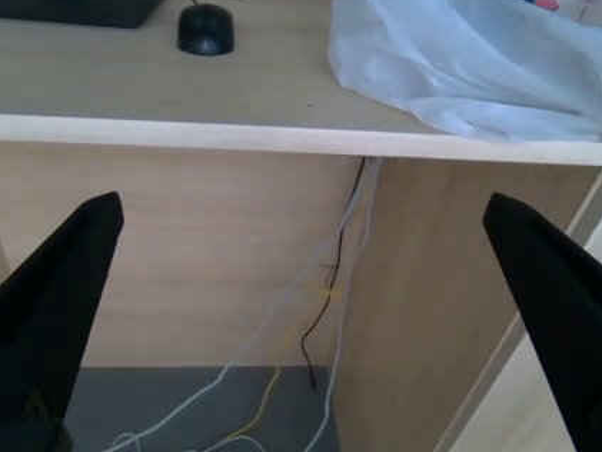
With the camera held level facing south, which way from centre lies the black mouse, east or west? east
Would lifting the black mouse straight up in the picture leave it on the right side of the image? no
